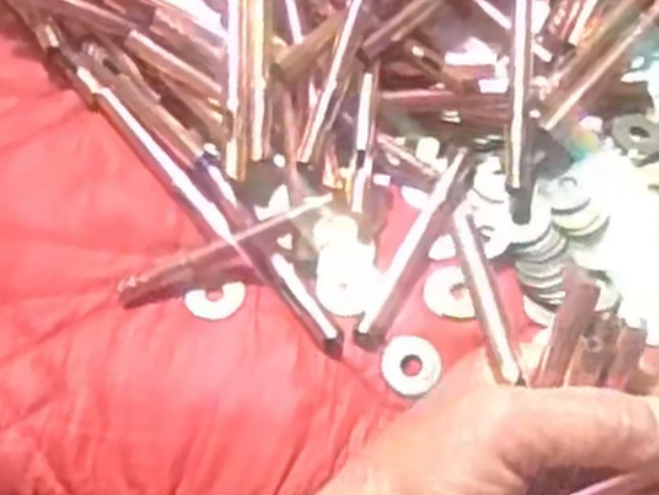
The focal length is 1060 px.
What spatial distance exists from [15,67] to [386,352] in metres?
0.211

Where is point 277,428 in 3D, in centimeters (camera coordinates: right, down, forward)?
(-1.8, 6.5, 38.6)

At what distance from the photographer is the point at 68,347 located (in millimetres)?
404

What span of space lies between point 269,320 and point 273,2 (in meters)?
0.133

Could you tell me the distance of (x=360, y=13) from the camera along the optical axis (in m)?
0.426

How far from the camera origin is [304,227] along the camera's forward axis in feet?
1.383

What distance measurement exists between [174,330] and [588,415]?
173mm

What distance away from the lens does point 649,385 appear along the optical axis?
314 mm

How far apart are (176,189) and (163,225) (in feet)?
0.053

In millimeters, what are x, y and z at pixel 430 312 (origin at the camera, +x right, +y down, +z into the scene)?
(39, 25, 408)

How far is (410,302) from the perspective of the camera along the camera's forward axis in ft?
1.342

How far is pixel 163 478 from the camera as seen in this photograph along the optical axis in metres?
0.384

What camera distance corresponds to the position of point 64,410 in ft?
1.290

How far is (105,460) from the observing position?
38.5 centimetres

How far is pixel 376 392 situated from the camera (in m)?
0.393

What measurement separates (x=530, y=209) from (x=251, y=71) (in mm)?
124

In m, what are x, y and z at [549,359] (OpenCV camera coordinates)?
(0.067, 0.034, 0.324)
